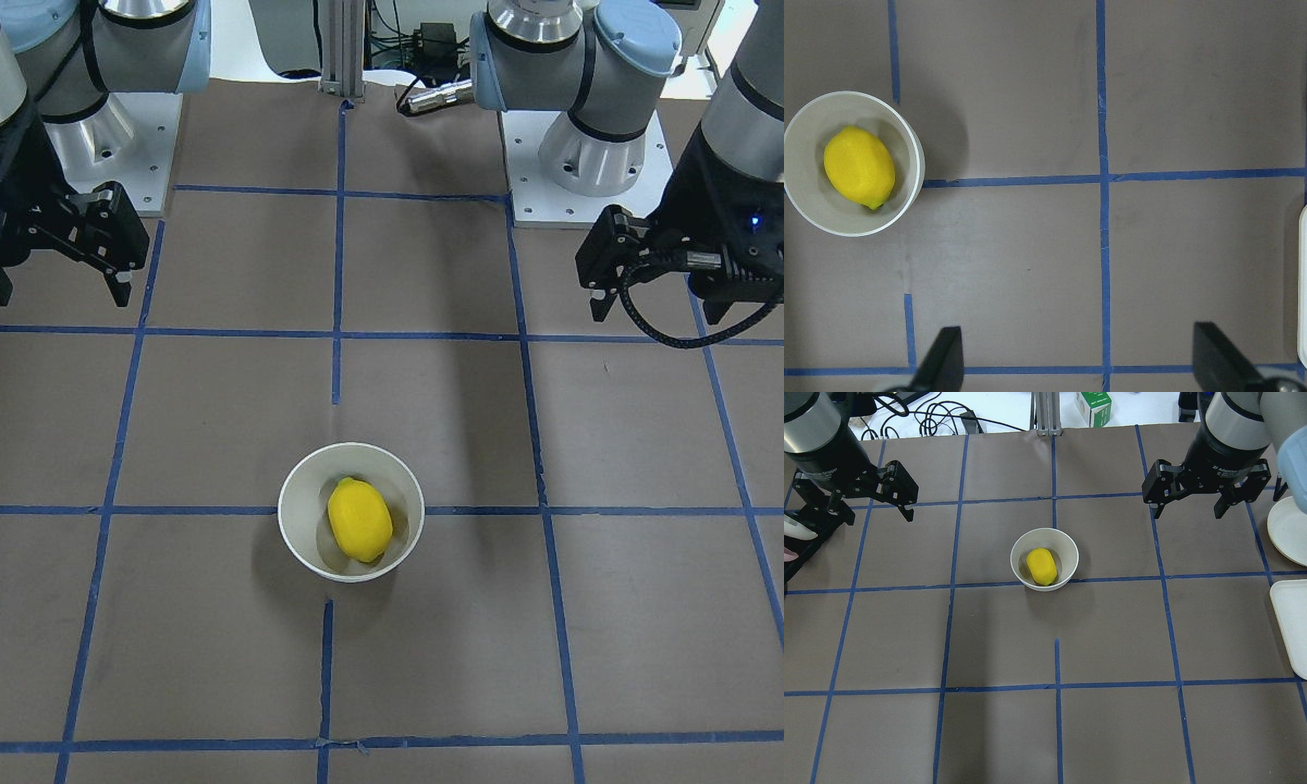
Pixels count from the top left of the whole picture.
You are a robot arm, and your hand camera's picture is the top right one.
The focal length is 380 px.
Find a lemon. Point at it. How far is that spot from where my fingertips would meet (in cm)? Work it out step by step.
Where the fingertips would meet: pixel (1075, 332), depth ~ 16.0 cm
Lemon: pixel (860, 167), depth ~ 40.5 cm
Forward = object depth - fingertip depth = 40.5 - 16.0 = 24.5 cm
Right of the fingertips ~ -21.1 cm
Down from the fingertips ~ -8.8 cm
Total distance = sqrt(forward**2 + right**2 + down**2) = sqrt(24.5**2 + (-21.1)**2 + (-8.8)**2) = 33.5 cm
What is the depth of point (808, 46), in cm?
45.2
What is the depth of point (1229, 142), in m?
0.440
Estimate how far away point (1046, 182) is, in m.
0.454
